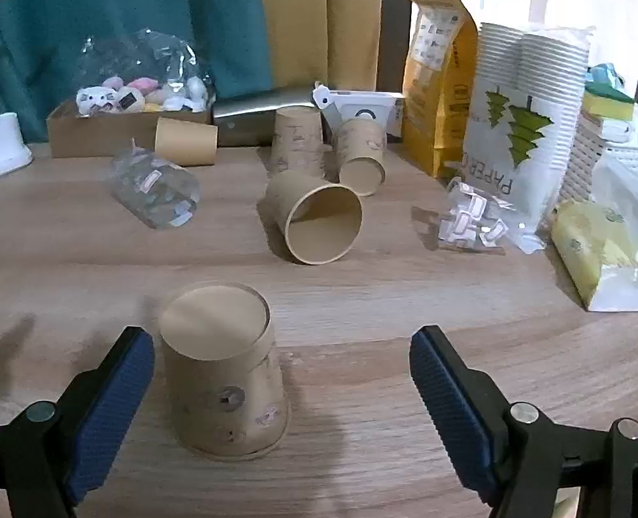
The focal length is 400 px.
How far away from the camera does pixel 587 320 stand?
29.8 centimetres

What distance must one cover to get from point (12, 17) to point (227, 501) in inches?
28.84

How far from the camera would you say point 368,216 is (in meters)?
0.43

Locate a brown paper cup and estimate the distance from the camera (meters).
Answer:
[223,370], 0.166 meters

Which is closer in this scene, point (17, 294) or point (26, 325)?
point (26, 325)

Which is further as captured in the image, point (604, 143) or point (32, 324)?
point (604, 143)

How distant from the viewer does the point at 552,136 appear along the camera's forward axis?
33.4 centimetres

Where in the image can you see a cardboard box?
(118, 128)

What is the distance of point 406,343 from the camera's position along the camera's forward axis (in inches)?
11.26

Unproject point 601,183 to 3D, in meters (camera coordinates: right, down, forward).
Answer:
(0.294, -0.070, 0.337)

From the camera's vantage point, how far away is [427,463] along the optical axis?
0.21 meters

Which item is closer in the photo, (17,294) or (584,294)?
(17,294)

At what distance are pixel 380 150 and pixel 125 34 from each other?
1.429 ft

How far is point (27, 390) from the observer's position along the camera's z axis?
0.21m

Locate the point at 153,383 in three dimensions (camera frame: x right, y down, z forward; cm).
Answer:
(-10.6, 8.4, 24.0)

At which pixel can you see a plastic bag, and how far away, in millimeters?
[157,190], 357 millimeters

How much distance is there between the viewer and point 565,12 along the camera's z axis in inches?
44.08

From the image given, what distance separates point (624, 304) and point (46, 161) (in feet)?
2.50

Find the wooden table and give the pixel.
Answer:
(419, 317)

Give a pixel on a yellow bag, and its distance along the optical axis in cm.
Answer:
[442, 89], 44.8 cm

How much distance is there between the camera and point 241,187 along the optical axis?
0.47 meters

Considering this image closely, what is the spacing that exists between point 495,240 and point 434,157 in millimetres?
179
